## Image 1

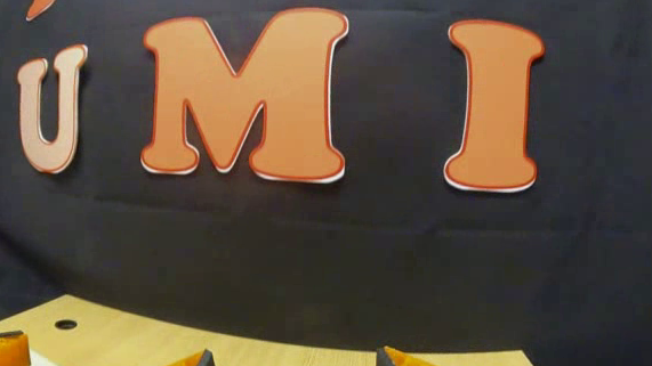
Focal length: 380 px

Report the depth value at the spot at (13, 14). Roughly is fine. about 0.63 metres
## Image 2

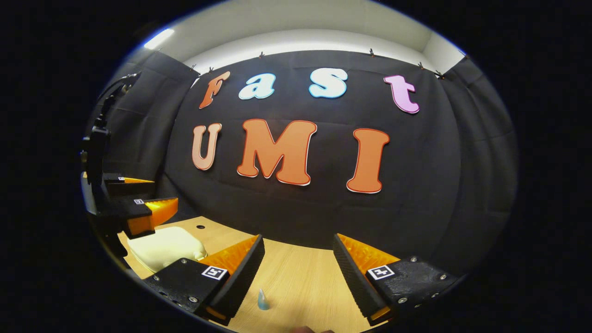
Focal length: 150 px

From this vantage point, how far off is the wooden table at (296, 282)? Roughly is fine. about 0.38 metres
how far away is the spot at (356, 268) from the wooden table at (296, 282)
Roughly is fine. about 0.48 metres
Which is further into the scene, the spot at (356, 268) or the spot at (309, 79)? the spot at (309, 79)
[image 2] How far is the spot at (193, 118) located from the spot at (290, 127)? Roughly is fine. about 0.75 metres
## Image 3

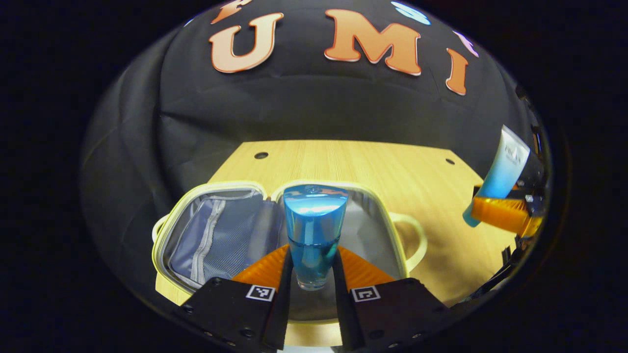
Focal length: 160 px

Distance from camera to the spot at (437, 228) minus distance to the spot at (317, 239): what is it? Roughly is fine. about 0.21 metres
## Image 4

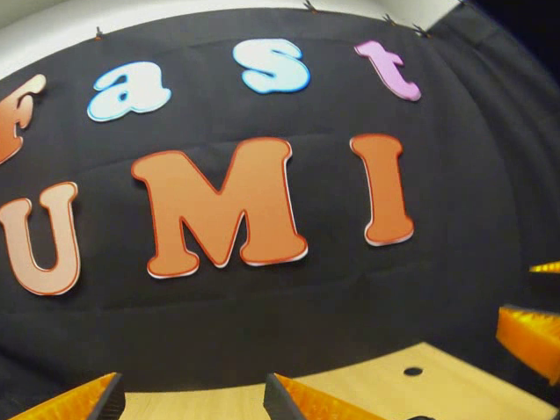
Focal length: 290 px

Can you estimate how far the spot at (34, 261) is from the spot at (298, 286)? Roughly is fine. about 0.71 metres
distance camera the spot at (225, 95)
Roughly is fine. about 0.64 metres
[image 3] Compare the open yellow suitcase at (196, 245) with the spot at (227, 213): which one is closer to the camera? the open yellow suitcase at (196, 245)
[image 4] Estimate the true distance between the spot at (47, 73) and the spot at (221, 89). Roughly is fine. about 0.57 metres
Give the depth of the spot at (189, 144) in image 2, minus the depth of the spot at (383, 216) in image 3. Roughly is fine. 0.48 metres
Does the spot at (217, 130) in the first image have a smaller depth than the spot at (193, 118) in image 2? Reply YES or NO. YES
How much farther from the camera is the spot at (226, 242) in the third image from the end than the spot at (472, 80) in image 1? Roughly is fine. 0.08 metres
